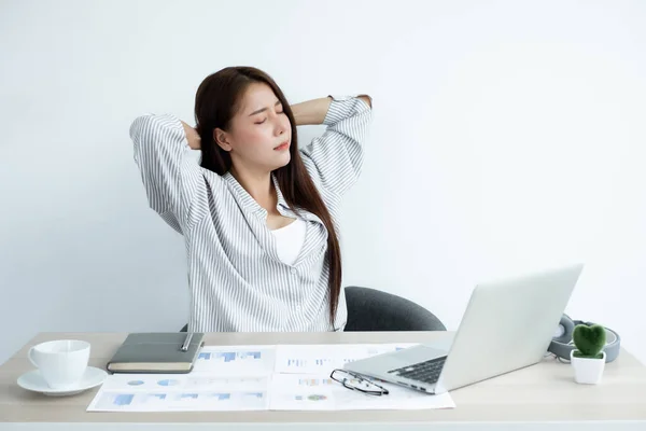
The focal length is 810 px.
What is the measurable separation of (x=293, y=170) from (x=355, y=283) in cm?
56

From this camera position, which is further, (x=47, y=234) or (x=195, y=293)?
(x=47, y=234)

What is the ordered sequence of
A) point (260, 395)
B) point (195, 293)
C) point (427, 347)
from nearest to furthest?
point (260, 395) < point (427, 347) < point (195, 293)

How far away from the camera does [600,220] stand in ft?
9.04

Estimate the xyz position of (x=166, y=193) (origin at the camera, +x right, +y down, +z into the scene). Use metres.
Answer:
(-0.41, -0.06, 2.11)

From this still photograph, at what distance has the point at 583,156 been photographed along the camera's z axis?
272 centimetres

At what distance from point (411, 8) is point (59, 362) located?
67.4 inches

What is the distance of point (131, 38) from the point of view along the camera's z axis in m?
2.59

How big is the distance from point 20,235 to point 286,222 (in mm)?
957

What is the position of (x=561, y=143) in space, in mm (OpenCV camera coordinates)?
(802, -241, 2713)

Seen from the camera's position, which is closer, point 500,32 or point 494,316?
point 494,316

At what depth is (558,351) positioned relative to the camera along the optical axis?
167cm

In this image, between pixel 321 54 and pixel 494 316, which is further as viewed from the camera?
pixel 321 54

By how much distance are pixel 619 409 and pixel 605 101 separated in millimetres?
1578

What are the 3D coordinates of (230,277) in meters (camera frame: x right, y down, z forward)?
(-0.25, 0.17, 2.20)

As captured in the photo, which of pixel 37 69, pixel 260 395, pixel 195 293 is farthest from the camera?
pixel 37 69

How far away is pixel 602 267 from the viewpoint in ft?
9.12

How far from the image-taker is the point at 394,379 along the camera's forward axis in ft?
4.91

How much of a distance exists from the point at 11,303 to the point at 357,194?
122 centimetres

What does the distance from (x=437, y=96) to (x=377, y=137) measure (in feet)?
0.79

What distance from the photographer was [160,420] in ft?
4.32

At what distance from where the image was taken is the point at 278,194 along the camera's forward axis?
236cm

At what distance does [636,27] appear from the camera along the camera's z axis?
2686mm
